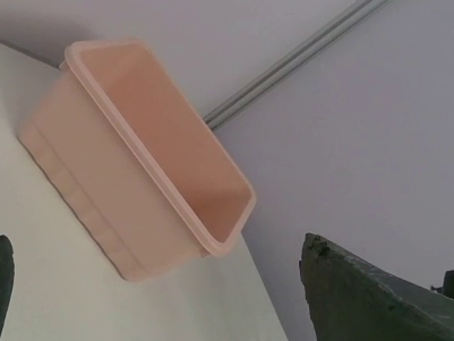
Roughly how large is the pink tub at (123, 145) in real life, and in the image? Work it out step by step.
Actual size ~ 26.1 cm
Edge pixels: (63, 65), (205, 255)
Size in the image = sqrt((205 - 63)**2 + (255 - 65)**2) = 237 px
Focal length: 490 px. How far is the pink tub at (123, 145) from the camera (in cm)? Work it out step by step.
Distance = focal length * actual size / size in the image = 490 * 26.1 / 237 = 54.0 cm
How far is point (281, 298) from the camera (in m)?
0.953
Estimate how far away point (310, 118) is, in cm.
97.6
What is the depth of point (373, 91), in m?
0.906
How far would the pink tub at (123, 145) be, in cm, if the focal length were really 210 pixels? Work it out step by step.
Distance = focal length * actual size / size in the image = 210 * 26.1 / 237 = 23.1 cm
